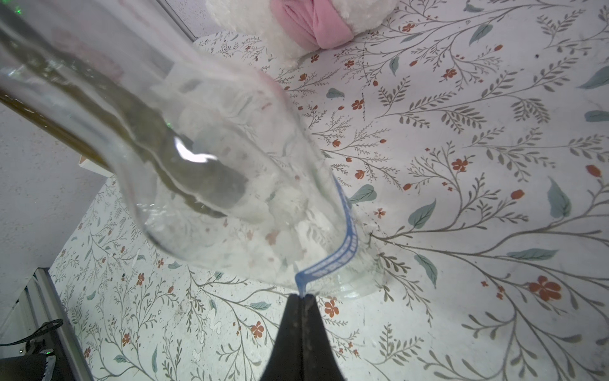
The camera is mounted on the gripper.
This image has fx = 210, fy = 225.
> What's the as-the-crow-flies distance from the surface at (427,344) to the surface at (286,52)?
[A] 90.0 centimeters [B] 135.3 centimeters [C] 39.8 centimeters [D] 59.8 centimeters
C
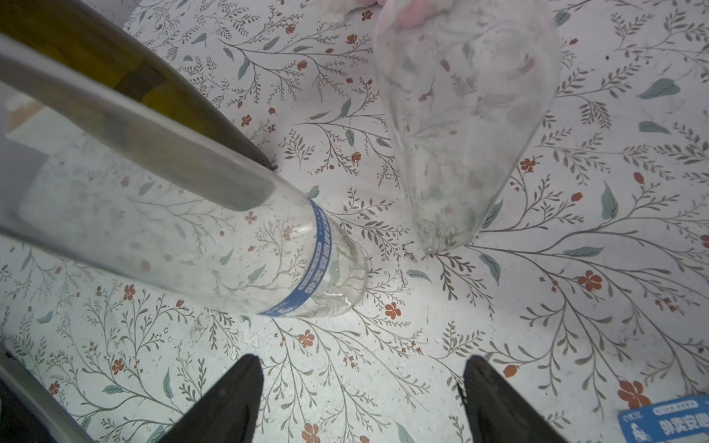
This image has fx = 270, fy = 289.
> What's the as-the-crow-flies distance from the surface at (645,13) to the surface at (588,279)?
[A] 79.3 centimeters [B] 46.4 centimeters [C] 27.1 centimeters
C
